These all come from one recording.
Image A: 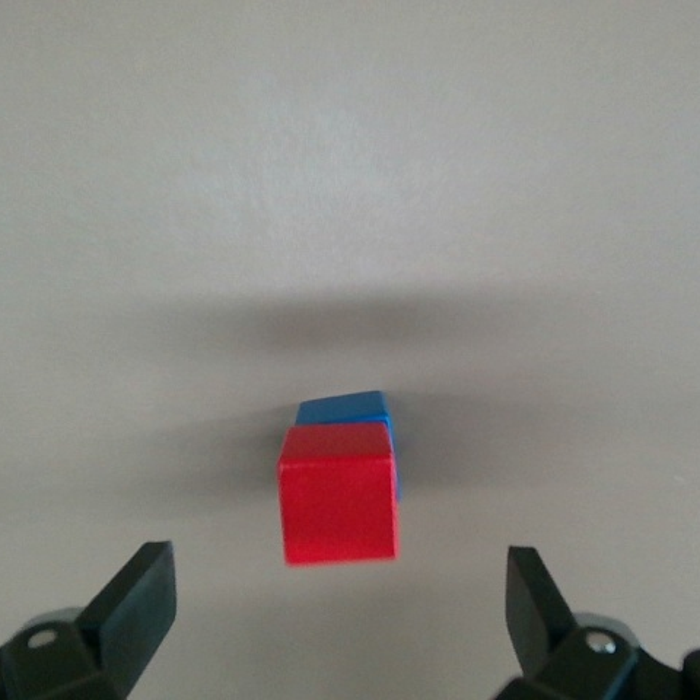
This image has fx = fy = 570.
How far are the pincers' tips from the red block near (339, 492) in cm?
7.6 cm
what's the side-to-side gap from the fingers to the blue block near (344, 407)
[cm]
0.9 cm left
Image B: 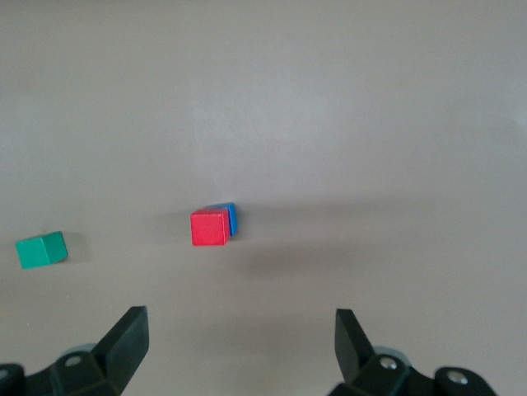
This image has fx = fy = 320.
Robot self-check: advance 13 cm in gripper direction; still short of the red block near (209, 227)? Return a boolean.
true
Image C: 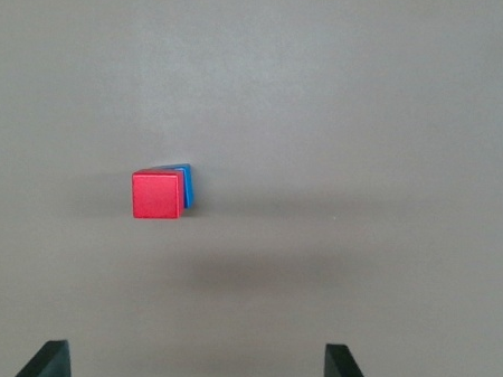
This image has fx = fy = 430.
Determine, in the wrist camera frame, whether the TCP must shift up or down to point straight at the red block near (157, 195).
up
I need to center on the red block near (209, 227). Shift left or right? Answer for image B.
left
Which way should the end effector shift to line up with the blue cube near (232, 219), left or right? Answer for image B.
left
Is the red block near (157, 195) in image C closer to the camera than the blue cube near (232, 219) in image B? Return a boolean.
true
